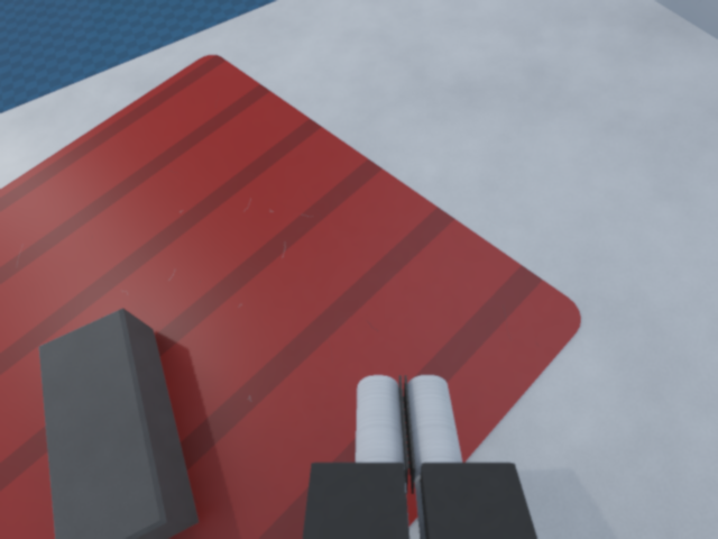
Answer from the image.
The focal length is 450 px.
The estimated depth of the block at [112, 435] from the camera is 17.2 cm.
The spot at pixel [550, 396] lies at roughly 18.6 cm from the camera.
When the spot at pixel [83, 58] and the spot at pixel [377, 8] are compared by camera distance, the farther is the spot at pixel [83, 58].
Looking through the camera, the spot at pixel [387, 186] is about 25.0 cm away.
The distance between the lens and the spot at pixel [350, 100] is 28.8 cm.
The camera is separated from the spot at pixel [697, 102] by 25.1 cm.
